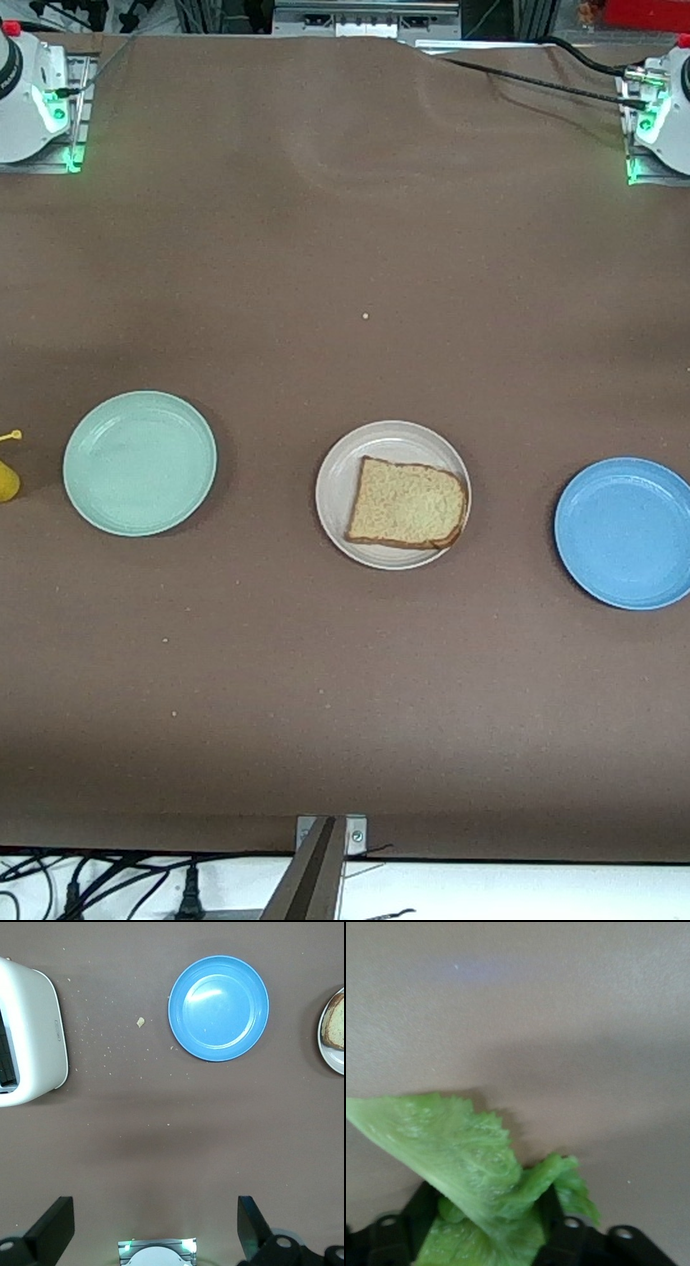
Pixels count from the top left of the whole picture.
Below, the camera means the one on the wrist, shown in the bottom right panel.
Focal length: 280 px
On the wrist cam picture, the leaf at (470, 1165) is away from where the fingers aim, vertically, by 1.3 inches up.
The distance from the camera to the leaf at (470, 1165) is 5.0 inches.
